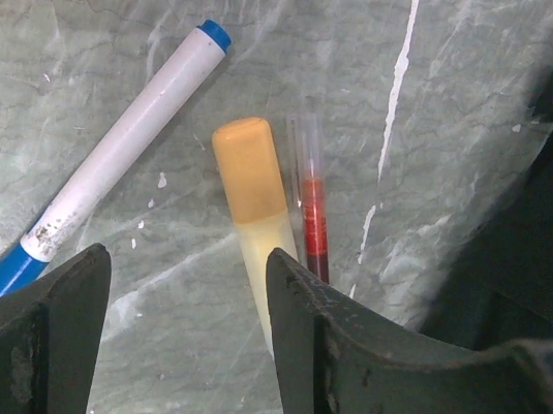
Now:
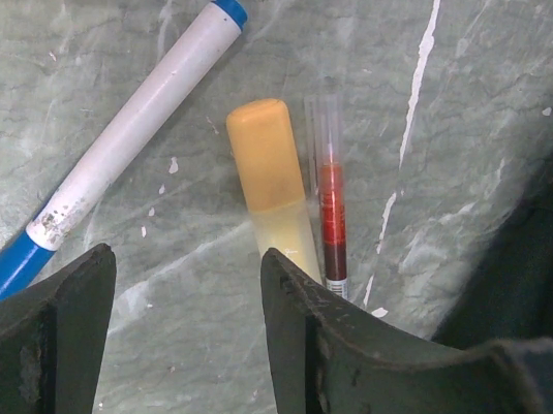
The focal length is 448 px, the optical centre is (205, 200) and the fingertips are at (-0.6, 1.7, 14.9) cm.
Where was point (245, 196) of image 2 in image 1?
[230, 209]
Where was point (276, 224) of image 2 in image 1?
[260, 236]
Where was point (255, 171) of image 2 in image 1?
[240, 186]
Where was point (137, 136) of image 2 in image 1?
[128, 153]
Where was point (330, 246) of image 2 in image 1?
[312, 256]
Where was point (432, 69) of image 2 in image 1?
[407, 89]
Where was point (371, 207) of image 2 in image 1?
[352, 219]
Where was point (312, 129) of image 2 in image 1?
[294, 146]
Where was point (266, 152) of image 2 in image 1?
[250, 167]
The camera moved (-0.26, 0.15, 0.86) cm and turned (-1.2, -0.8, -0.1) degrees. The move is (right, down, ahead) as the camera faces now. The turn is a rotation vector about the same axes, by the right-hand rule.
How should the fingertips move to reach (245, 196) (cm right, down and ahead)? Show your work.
Match in image 1: (230, 209)
Lens distortion: small
With the camera's turn undone = (230, 209) rotated by (1.2, 0.8, 0.1) degrees = (236, 200)
Disparity in x = 236 − 245 = -9 px, too small to triangulate
Depth ≈ 17.8 cm
Right of the camera = (x − centre x) × depth ÷ focal length = (245 − 205) × 17.8 ÷ 448 = 1.6 cm
Down from the camera = (y − centre y) × depth ÷ focal length = (196 − 200) × 17.8 ÷ 448 = -0.2 cm
From the fingertips = (right, down, depth) − fingertips = (1.6, -0.2, 17.8) − (-0.6, 1.7, 14.9) = (2.2, -1.9, 2.9) cm
Between the fingers? no
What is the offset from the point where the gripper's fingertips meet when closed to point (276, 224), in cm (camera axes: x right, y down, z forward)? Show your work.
Match in image 1: (260, 236)
Lens distortion: small
With the camera's turn undone = (260, 236) rotated by (1.2, 0.8, 0.1) degrees = (266, 227)
Disparity in x = 266 − 276 = -10 px
Pixels from centre = 266 − 205 = 61 px
Depth = (focal length × move right − pixels from centre × move ahead) ÷ disparity = (448 × (-0.26) − 61 × 0.86) ÷ (-10) = (-116.48 − 52.46) ÷ (-10) = -168.94 ÷ (-10) = 16.9 cm
Right of the camera = (x − centre x) × depth ÷ focal length = (276 − 205) × 16.9 ÷ 448 = 2.7 cm
Down from the camera = (y − centre y) × depth ÷ focal length = (224 − 200) × 16.9 ÷ 448 = 0.9 cm
From the fingertips = (right, down, depth) − fingertips = (2.7, 0.9, 16.9) − (-0.6, 1.7, 14.9) = (3.3, -0.8, 2.0) cm
Between the fingers? no
